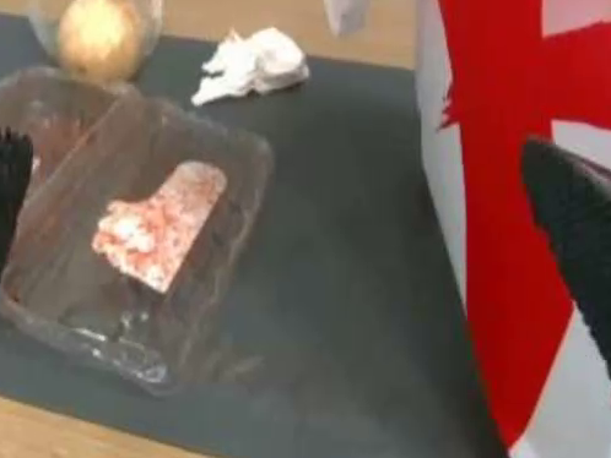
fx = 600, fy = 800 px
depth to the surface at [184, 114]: 457 mm
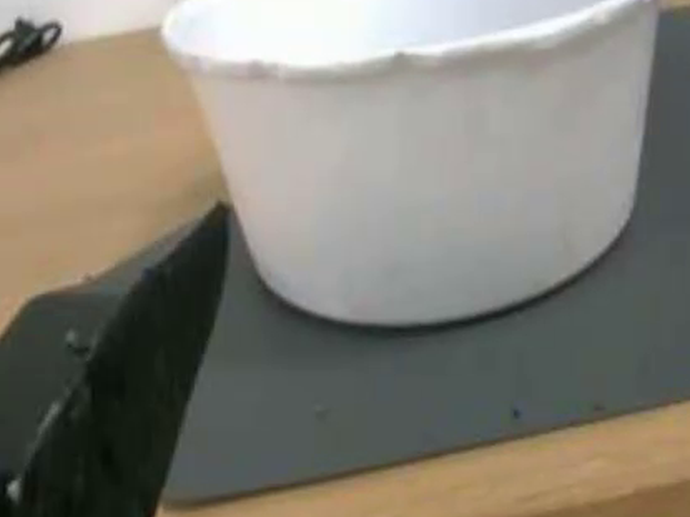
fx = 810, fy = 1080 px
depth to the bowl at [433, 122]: 276 mm
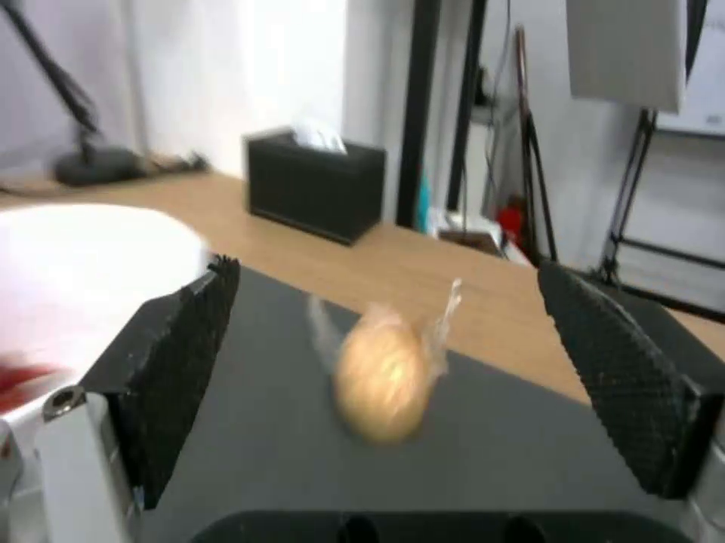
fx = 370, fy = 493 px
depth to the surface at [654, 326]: 86 mm
